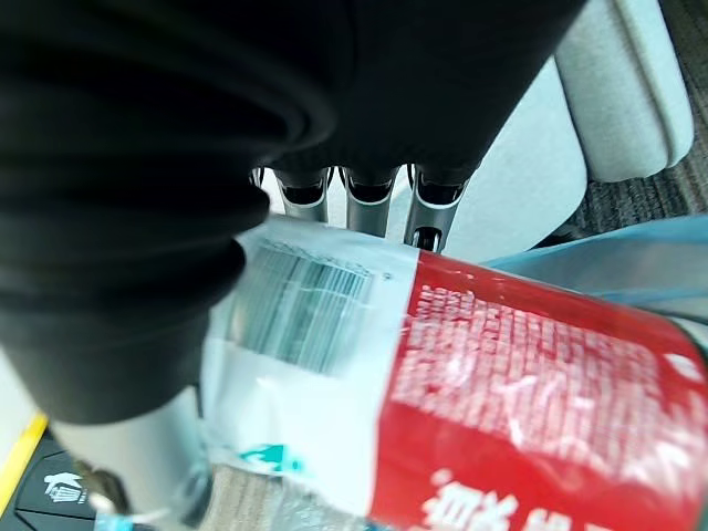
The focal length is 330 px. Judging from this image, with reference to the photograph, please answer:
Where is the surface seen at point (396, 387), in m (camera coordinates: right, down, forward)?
(0.011, 0.023, 0.071)

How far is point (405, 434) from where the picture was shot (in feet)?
0.225

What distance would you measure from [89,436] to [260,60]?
0.070 m

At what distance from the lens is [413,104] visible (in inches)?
2.42

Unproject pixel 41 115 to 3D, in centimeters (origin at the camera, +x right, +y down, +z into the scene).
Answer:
(-3.2, -1.7, 3.5)

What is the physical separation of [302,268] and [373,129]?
3.4 centimetres

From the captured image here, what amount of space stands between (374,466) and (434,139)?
70 millimetres

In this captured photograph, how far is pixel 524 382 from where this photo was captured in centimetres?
7.0

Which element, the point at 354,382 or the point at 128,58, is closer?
the point at 128,58

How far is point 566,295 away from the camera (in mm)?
82

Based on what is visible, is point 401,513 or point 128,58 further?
point 401,513

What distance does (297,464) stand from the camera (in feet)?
0.237

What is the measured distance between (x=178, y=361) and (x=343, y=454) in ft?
0.125

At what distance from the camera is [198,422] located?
0.236 ft

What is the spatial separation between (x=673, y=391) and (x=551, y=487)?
0.032 m

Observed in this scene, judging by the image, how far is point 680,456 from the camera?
0.061 meters

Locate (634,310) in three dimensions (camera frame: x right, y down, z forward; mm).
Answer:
(71, 7, 81)

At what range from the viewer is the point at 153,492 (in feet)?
0.224

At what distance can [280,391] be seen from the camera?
73 mm
